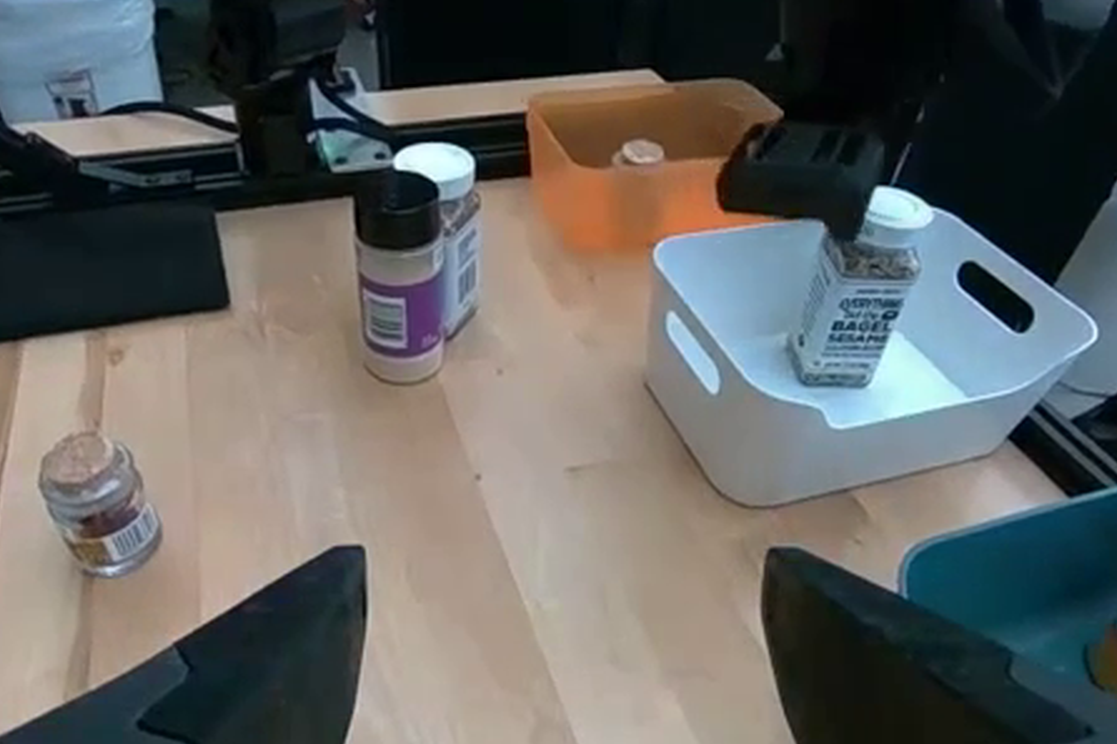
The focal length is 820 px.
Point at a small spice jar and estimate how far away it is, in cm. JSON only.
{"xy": [91, 482], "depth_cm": 33.4}
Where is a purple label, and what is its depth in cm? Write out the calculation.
Location: (401, 309)
Endpoints: (361, 315), (442, 315)
Apparent size = 442 - 361 = 81 px
Real size ≈ 4.4 cm
Depth = focal length × real size / apparent size = 820 × 4.4 / 81 = 44.5 cm
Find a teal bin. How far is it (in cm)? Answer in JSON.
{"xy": [1030, 574], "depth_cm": 34.0}
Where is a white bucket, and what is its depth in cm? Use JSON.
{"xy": [58, 36], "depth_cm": 178.9}
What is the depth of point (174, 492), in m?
0.408
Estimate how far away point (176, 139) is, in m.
0.663
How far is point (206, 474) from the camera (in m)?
0.418
